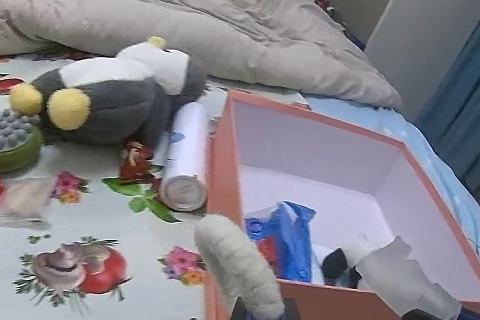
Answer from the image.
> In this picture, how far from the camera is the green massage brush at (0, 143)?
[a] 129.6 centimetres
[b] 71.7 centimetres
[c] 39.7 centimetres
[c]
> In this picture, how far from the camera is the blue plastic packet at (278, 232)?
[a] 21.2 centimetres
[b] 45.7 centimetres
[b]
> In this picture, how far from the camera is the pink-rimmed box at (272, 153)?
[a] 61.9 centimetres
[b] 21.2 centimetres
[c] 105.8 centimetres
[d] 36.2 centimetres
[a]
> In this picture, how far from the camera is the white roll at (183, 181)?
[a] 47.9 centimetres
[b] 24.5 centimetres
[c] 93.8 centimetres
[a]
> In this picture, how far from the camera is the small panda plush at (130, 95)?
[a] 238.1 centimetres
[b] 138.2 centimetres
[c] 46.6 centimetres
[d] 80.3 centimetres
[c]
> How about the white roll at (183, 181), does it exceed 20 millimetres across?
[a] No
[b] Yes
[b]
